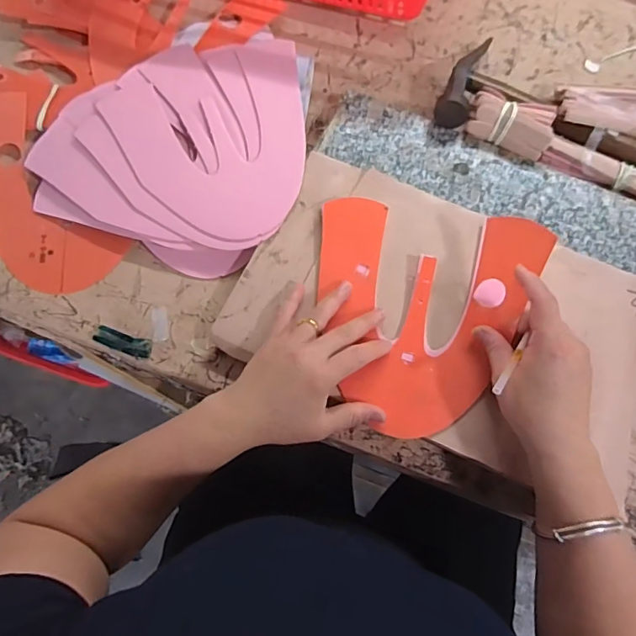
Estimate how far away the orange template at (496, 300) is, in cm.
41.1
